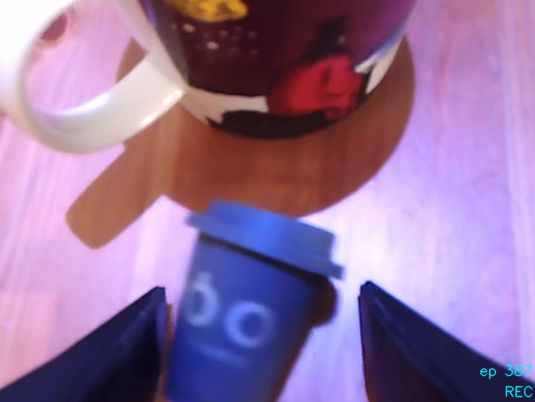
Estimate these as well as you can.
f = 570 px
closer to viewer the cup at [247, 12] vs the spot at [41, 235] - the cup at [247, 12]
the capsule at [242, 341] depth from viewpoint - 0.114 meters
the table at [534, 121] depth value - 0.152 meters
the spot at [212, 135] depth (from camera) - 0.157 meters
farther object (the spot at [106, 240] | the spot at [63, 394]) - the spot at [106, 240]
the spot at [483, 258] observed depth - 0.141 meters
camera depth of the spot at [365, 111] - 0.156 meters
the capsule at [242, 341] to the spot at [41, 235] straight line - 0.069 meters
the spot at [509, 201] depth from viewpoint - 0.146 meters
